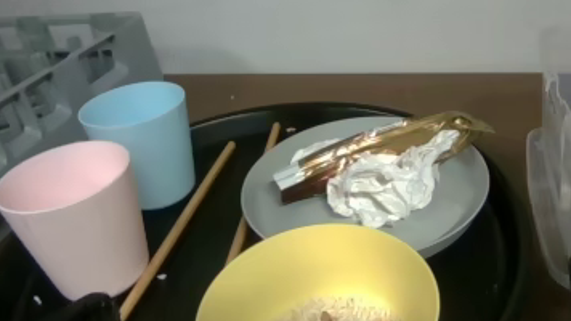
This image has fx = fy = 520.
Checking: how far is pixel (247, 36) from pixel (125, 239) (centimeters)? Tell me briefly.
Between pixel (247, 36) and pixel (125, 239), the distance is 37.2 centimetres.
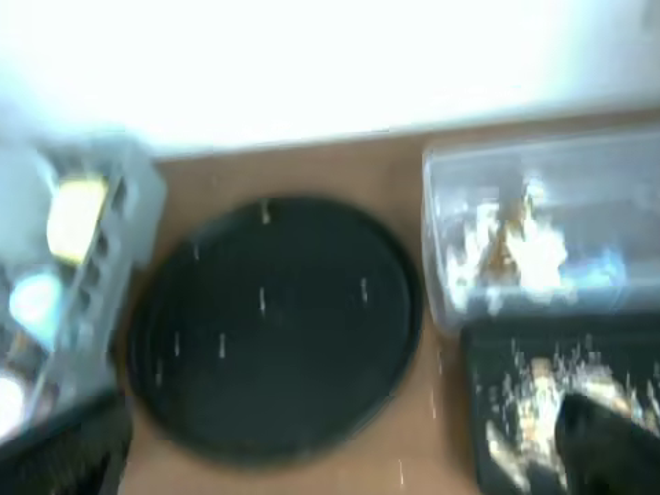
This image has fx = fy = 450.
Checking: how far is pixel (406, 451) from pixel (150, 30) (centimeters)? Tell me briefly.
Between pixel (406, 451) and pixel (150, 30), the distance is 60.6 centimetres.
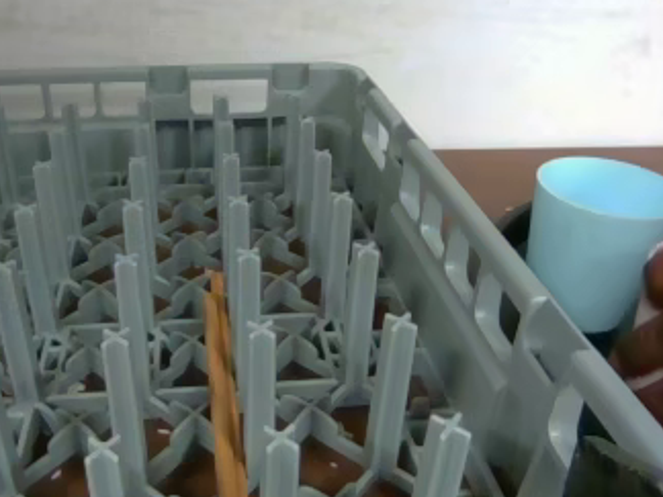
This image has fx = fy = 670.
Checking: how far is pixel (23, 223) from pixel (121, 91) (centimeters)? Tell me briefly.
Between pixel (23, 223) and pixel (121, 91), the distance is 22.0 centimetres.
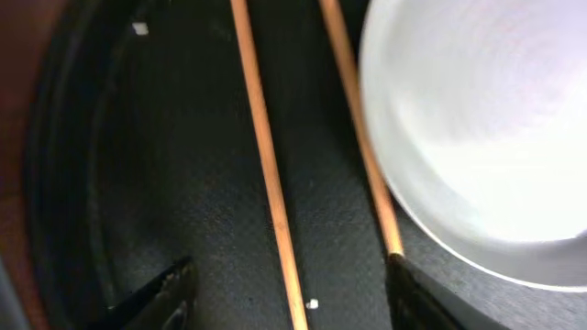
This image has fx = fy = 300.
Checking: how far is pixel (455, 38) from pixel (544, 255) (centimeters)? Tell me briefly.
Between pixel (455, 38) and pixel (544, 255), the distance is 11.5 centimetres.
